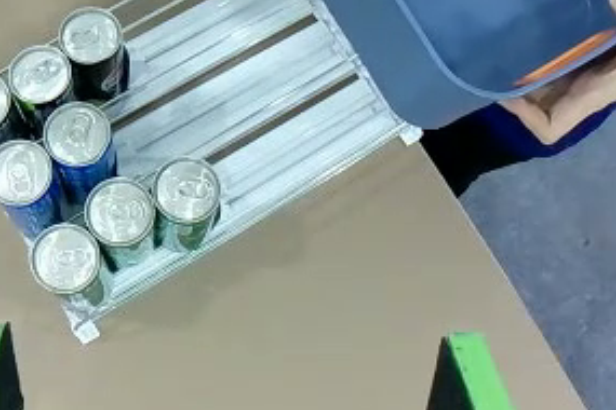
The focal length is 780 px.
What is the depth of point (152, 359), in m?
0.672
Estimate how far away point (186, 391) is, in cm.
66.4
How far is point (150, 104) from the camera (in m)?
0.742
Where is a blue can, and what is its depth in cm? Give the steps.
Position in the image: (20, 175)
Opposite edges: (0, 202), (51, 169)
Apparent size = √((51 - 0)² + (202 - 169)²) = 61 px
Physical size ≈ 4.6 cm
Depth = focal length · physical size / apparent size = 780 · 4.6 / 61 = 58.8 cm
